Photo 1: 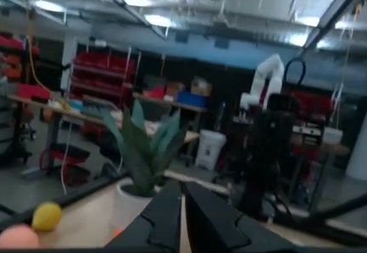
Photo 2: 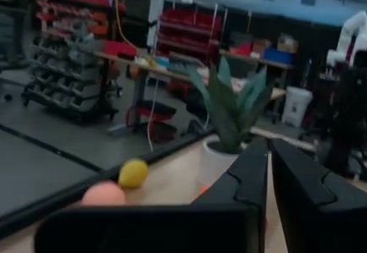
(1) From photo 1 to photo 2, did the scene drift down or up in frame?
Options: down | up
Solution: up
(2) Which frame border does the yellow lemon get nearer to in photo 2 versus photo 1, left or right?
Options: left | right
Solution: right
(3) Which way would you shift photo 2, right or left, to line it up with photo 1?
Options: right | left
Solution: left
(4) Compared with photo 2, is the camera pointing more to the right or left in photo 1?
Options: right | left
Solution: right
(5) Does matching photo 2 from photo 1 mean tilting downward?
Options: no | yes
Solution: yes
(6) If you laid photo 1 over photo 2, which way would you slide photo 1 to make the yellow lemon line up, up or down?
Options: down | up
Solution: up
